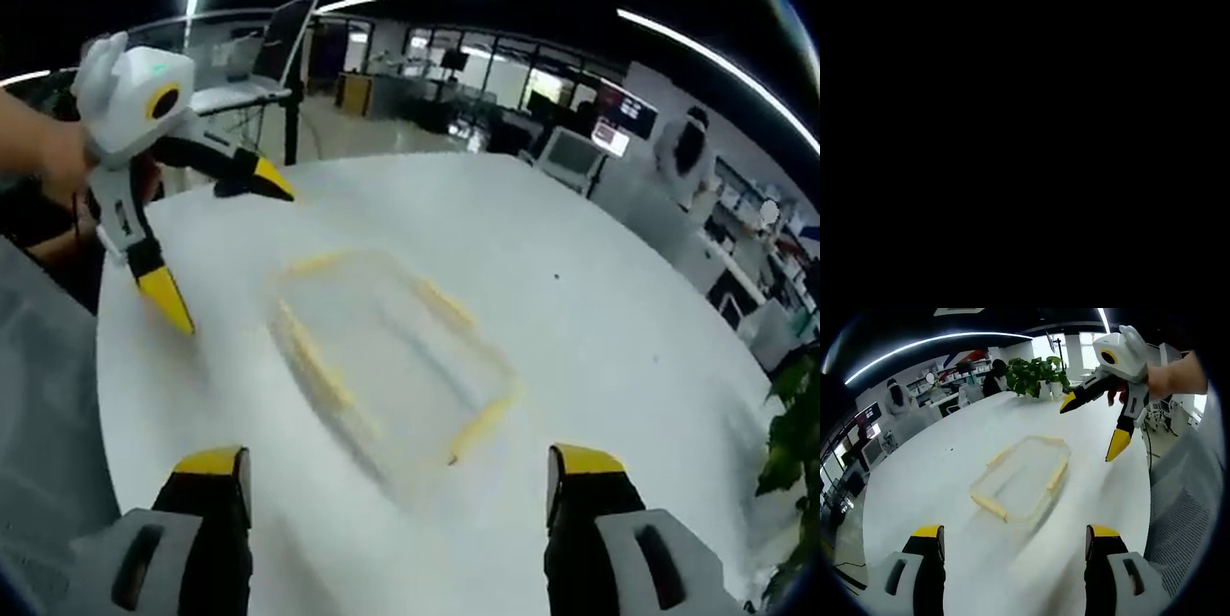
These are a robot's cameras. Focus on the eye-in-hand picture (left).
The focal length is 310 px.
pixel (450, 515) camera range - 18.7 cm
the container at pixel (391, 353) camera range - 28.2 cm
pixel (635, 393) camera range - 30.6 cm
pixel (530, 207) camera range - 64.8 cm
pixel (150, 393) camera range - 18.8 cm
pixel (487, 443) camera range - 23.4 cm
